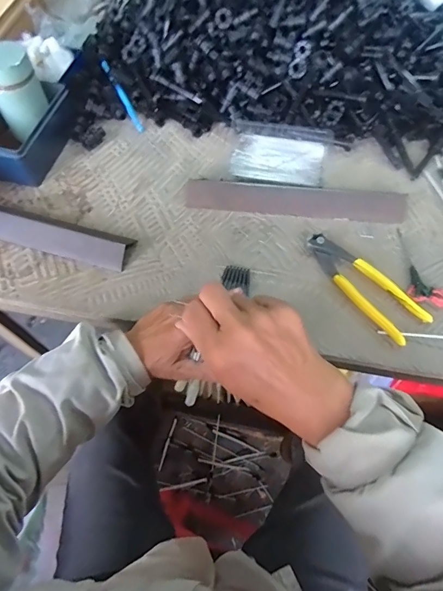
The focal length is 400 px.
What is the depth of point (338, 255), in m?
0.46
